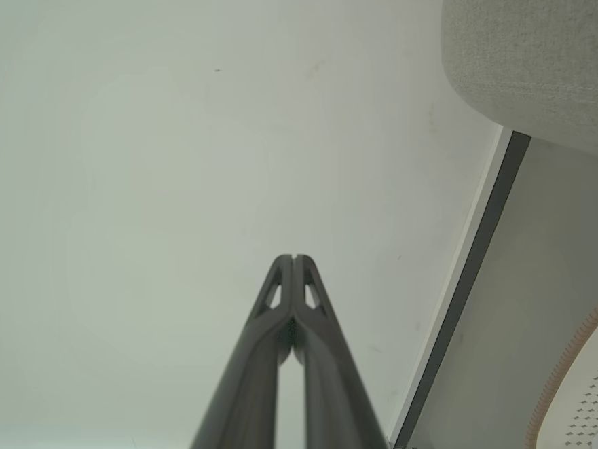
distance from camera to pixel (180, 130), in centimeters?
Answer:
59.8
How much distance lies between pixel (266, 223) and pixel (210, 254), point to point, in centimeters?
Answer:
14.0
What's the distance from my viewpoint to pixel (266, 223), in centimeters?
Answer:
68.0
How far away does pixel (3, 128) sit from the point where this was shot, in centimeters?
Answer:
57.0
